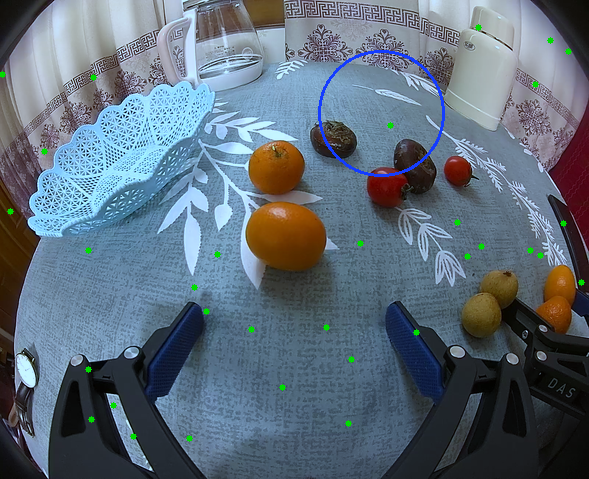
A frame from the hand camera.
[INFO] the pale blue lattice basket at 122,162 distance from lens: 8 inches.
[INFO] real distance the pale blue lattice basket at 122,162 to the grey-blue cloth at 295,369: 11 inches.
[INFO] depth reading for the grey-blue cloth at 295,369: 4 inches.
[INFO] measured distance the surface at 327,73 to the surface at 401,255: 15 inches.
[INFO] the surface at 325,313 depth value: 4 inches.
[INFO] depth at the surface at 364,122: 9 inches.
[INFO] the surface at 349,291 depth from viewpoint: 5 inches.
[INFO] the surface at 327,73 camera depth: 13 inches.
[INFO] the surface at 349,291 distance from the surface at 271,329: 2 inches.
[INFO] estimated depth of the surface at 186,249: 5 inches.
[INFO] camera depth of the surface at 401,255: 5 inches.
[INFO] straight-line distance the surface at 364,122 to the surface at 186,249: 9 inches.
